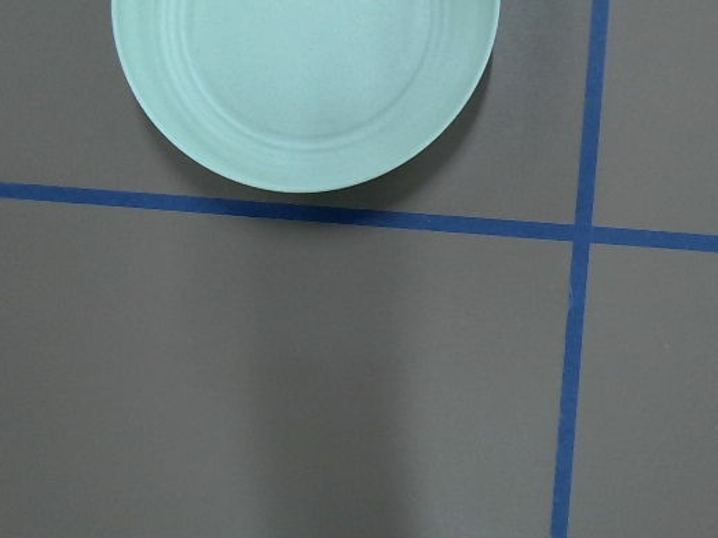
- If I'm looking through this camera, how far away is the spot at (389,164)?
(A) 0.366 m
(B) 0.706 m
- A
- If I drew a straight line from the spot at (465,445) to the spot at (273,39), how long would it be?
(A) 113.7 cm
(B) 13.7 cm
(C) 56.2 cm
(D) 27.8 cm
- D
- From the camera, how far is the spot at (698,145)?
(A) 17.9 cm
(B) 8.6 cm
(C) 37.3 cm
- C
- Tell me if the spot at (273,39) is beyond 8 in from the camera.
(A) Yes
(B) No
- A
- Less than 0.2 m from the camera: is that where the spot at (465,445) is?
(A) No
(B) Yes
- A
